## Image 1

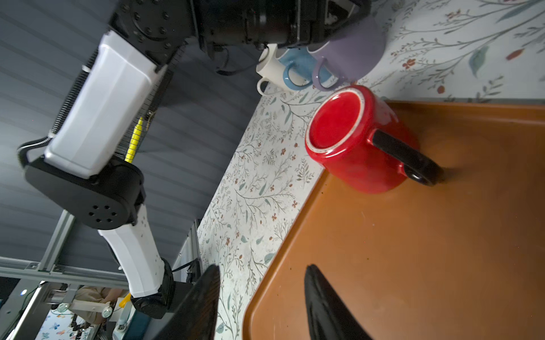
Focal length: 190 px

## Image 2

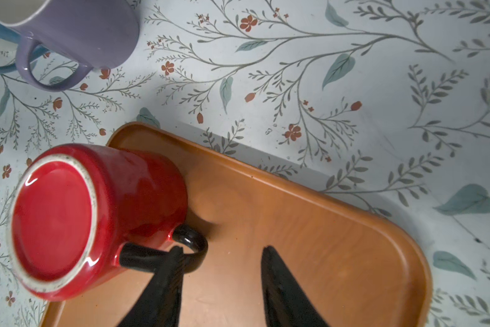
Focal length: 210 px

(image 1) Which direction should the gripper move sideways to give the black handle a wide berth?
left
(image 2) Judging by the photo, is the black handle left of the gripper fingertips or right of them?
left
